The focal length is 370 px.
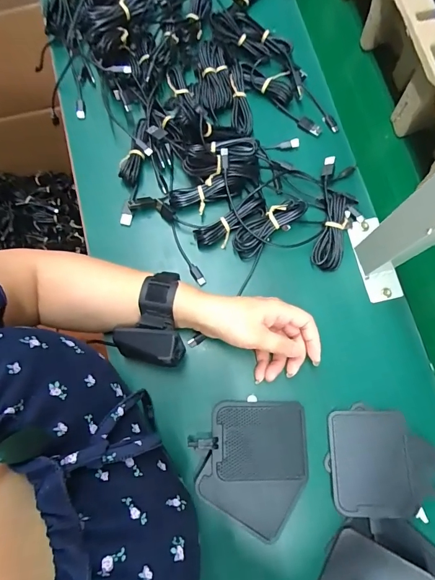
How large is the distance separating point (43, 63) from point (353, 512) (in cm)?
71.0

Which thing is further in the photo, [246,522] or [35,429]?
[246,522]

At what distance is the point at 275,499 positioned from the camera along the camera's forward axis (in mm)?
381

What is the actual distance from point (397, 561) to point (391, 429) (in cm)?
12.1

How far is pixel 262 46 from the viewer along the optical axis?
1.606 ft

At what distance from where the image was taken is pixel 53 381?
0.261 meters

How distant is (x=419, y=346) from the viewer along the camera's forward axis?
1.363 ft

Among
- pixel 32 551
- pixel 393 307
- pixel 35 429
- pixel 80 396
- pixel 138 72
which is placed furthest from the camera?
pixel 138 72

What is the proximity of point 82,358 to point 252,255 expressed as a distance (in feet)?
0.755

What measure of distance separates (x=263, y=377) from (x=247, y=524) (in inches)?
5.76

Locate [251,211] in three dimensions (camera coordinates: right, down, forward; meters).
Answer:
(0.040, -0.092, 0.440)

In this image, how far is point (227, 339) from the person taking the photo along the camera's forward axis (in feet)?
1.203

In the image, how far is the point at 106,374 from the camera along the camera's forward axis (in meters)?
0.302

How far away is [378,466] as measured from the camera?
388 millimetres

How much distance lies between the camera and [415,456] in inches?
15.26

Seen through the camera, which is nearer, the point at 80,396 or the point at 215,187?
the point at 80,396

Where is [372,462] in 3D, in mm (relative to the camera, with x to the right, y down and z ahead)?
(162, 180, 390)

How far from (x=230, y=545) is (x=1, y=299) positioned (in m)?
0.322

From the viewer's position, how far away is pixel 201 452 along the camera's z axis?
0.395 m

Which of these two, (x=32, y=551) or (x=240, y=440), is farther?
(x=240, y=440)

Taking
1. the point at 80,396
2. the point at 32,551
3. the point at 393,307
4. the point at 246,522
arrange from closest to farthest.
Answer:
the point at 32,551
the point at 80,396
the point at 246,522
the point at 393,307

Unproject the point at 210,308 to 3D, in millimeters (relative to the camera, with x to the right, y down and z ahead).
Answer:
(-6, 18, 364)

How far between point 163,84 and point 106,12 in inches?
4.07
